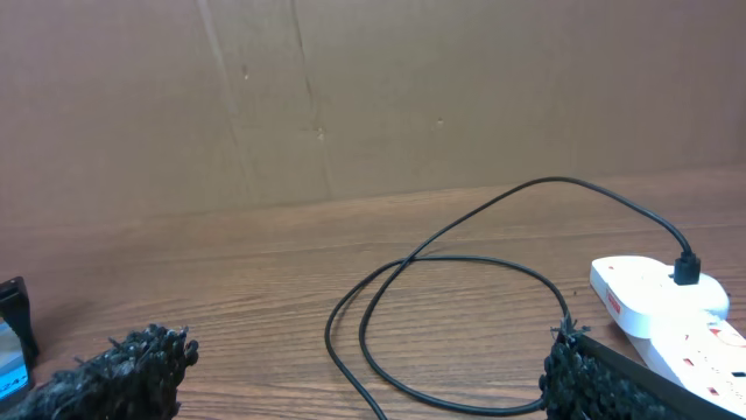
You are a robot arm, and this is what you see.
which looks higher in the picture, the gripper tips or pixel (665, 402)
the gripper tips
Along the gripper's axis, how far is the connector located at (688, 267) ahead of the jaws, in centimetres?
15.3 cm
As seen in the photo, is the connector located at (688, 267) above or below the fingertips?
above
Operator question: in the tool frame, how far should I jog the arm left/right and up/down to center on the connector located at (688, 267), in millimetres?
right by 224 mm; down by 77 mm
